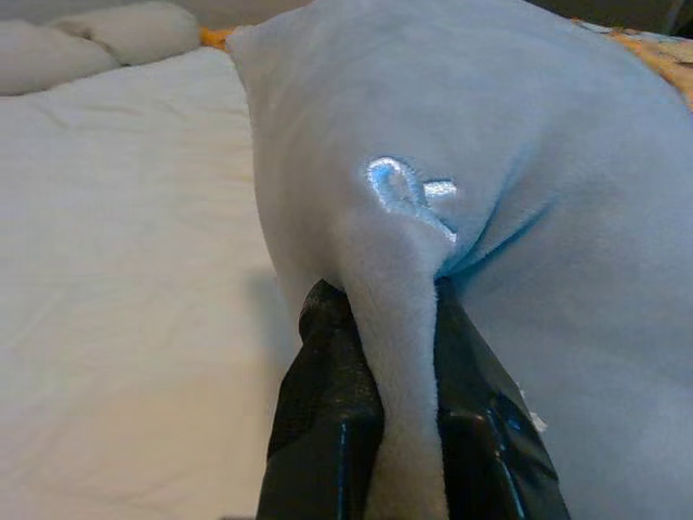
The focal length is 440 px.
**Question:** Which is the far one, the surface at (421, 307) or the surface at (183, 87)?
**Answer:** The surface at (183, 87).

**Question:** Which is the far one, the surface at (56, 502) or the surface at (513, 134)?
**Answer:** The surface at (56, 502).

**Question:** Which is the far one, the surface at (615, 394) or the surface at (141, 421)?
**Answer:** The surface at (141, 421).

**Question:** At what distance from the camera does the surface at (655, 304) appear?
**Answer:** Roughly 9.7 cm.

